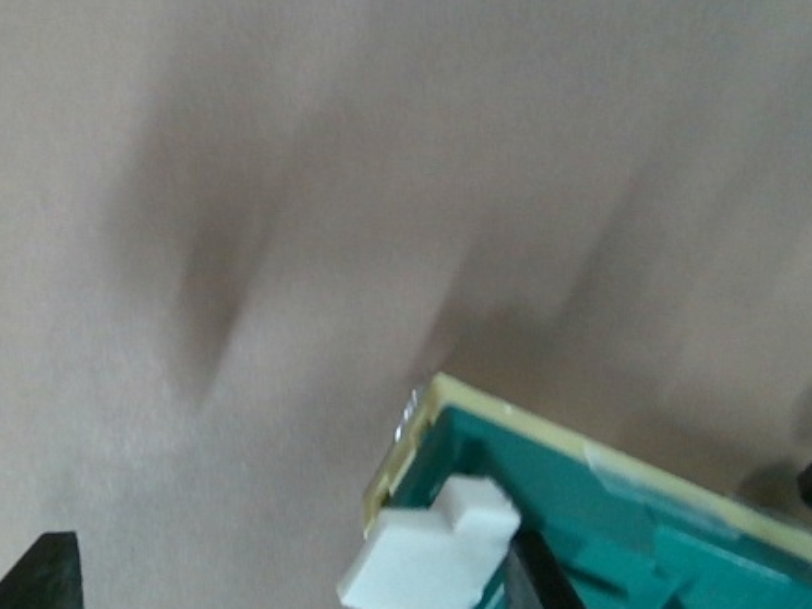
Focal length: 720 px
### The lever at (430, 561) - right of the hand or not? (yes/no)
yes

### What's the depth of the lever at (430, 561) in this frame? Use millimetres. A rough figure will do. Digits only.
148

